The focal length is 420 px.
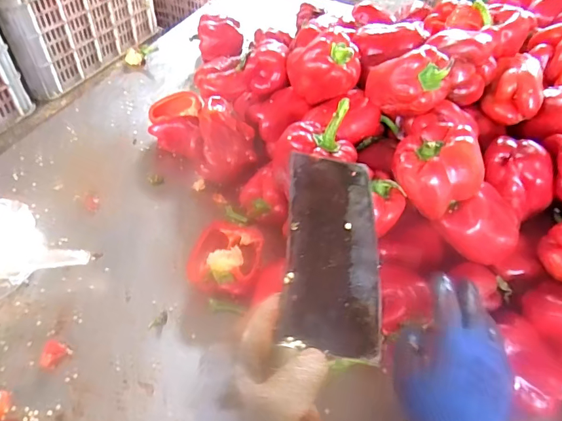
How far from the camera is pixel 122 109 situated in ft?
2.467

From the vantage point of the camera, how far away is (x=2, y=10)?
93.1 centimetres

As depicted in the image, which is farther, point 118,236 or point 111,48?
point 111,48

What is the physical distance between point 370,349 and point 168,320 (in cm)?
26.5

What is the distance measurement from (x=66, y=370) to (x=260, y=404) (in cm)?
29.9

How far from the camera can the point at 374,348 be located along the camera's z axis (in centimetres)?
32.5

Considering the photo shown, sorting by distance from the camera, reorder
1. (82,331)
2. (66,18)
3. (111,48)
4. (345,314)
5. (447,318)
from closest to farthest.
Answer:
(345,314), (447,318), (82,331), (66,18), (111,48)

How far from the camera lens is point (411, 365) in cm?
36.5

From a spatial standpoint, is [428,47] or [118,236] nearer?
[428,47]

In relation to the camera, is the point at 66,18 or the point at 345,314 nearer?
the point at 345,314

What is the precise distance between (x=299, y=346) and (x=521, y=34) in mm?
518

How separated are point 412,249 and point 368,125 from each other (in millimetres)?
163

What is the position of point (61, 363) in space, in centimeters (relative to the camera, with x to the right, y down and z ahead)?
(-23.6, 16.5, 45.3)

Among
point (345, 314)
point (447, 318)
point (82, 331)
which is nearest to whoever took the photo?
point (345, 314)

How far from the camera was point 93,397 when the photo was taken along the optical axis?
434 mm

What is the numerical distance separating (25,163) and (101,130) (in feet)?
0.415

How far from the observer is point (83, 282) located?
20.70 inches

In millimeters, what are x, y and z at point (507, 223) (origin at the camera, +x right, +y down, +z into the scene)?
(250, 14, 462)

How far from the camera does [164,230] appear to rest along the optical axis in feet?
1.904

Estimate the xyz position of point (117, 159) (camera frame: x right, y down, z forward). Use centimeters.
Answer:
(-26.1, -8.1, 67.2)

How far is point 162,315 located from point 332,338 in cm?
25.4

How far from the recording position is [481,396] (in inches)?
13.00

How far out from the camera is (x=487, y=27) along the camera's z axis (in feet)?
1.842
